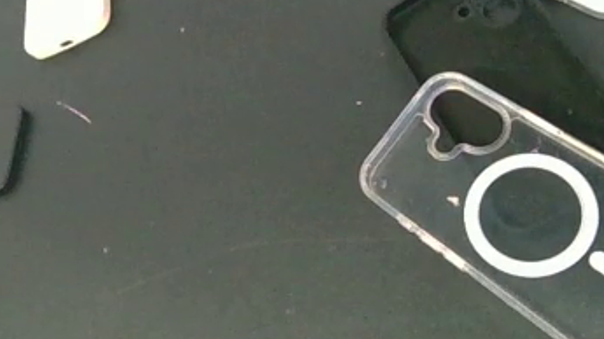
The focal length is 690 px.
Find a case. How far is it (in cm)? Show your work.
Location: (568, 235)
Endpoints: (504, 300), (592, 149)
Size in pixels = √((592 − 504)² + (300 − 149)²) = 175 px
Physical size ≈ 8.0 cm
Depth = focal length × physical size ÷ size in pixels = 690 × 8.0 ÷ 175 = 31.5 cm
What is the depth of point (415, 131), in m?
0.36
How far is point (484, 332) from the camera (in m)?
0.30
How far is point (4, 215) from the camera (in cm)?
47.6
